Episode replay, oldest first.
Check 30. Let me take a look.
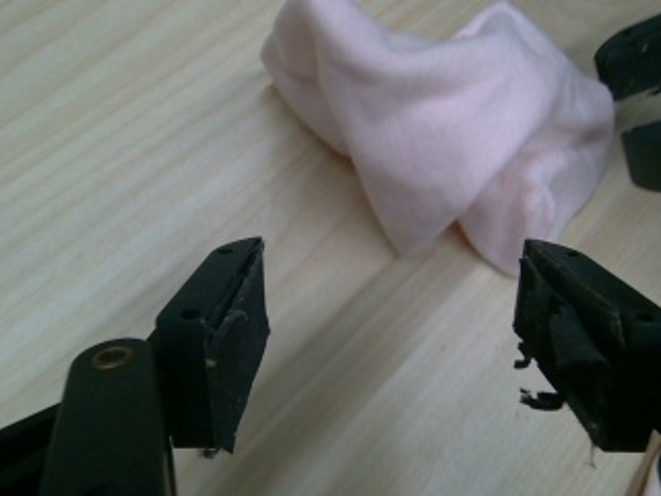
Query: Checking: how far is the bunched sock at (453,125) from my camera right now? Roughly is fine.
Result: 107 mm
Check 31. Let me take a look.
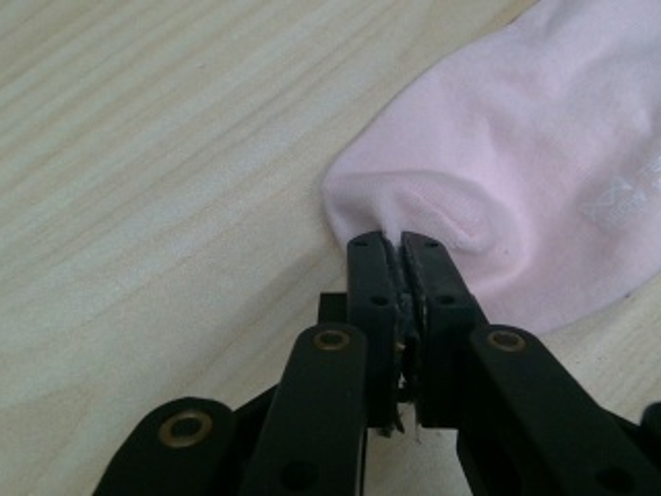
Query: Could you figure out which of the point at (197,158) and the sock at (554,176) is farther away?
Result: the point at (197,158)
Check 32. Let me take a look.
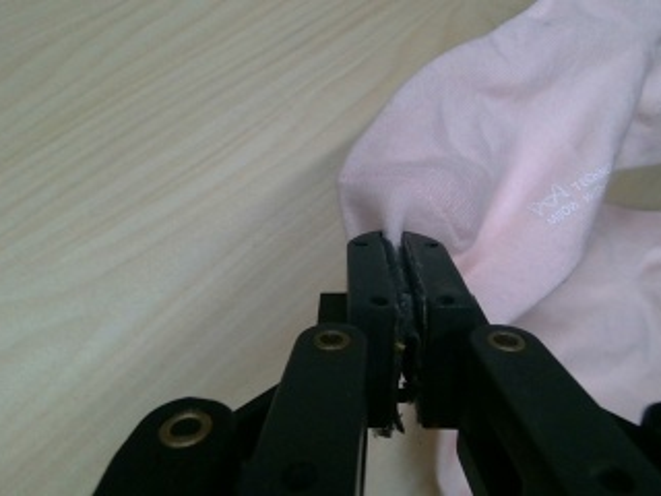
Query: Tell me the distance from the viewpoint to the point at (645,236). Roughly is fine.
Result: 213 mm
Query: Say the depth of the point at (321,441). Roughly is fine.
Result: 54 mm
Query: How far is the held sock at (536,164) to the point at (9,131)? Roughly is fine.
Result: 223 mm
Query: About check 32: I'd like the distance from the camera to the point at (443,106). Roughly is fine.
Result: 115 mm
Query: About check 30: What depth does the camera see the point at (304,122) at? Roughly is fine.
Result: 154 mm
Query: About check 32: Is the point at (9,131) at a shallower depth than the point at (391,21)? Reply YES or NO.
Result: YES
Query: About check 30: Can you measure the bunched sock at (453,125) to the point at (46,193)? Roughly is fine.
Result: 117 mm
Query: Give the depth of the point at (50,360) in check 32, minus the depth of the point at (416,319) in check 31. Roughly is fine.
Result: 95 mm
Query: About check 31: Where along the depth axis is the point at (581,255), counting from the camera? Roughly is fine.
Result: 96 mm
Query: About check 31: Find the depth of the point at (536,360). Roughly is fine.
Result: 65 mm
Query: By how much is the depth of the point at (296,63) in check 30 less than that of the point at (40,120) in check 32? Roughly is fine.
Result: 81 mm
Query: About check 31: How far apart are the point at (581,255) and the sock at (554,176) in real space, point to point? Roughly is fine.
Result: 19 mm
